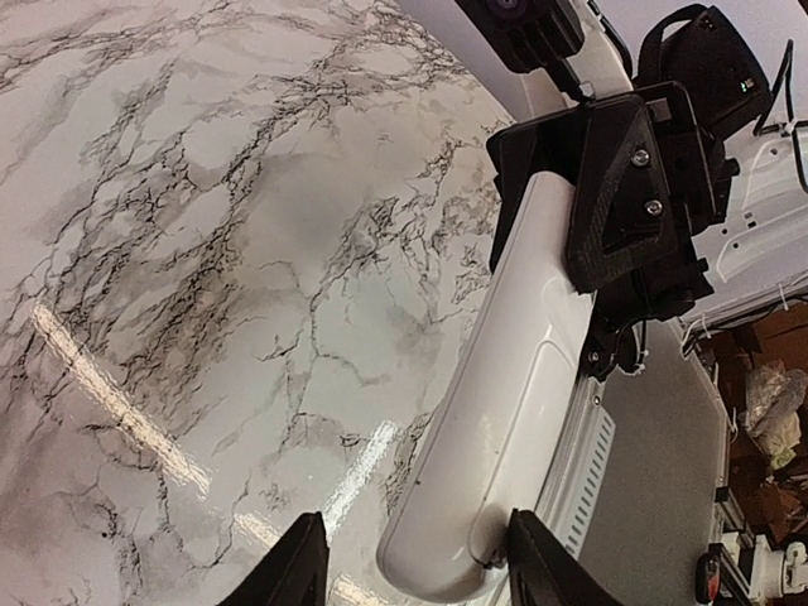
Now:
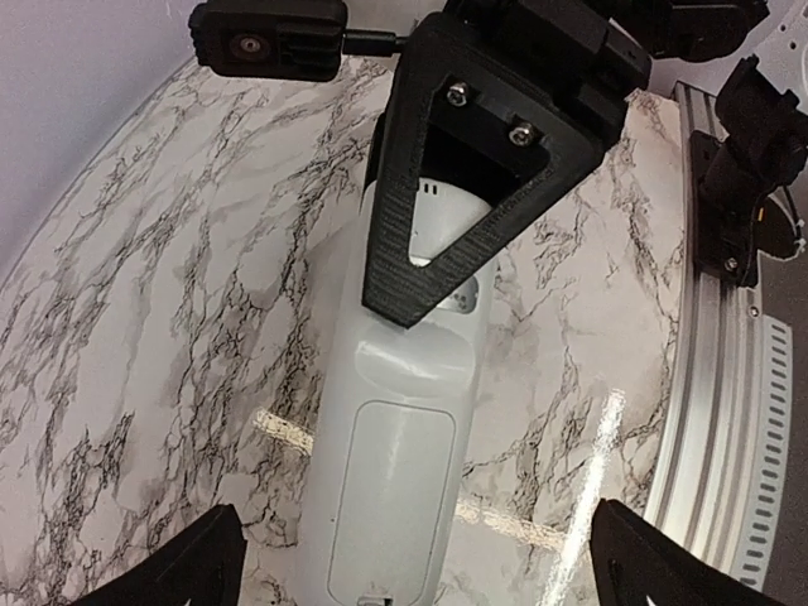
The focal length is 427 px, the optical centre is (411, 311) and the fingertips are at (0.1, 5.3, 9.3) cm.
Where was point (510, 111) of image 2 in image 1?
[658, 188]
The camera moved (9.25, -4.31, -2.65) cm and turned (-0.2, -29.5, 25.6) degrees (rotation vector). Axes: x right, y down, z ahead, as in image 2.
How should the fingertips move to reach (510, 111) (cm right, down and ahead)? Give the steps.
Same point in image 1: (658, 188)
Lens distortion: too large to triangulate
Estimated depth ≈ 10.5 cm
Right of the camera ≈ 2.7 cm
Down from the camera ≈ -5.4 cm
From the fingertips = (right, down, depth) - fingertips = (2.7, -5.4, 10.5) - (0.1, 5.3, 9.3) = (2.6, -10.7, 1.2) cm
Between the fingers? no
